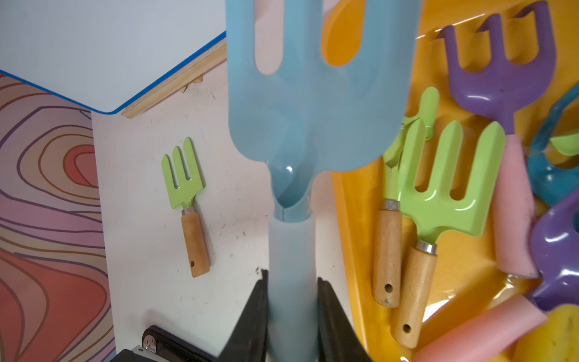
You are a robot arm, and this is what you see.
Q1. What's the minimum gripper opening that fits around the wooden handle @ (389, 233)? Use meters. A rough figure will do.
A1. 0.02

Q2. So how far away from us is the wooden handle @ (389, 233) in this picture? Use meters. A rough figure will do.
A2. 0.19

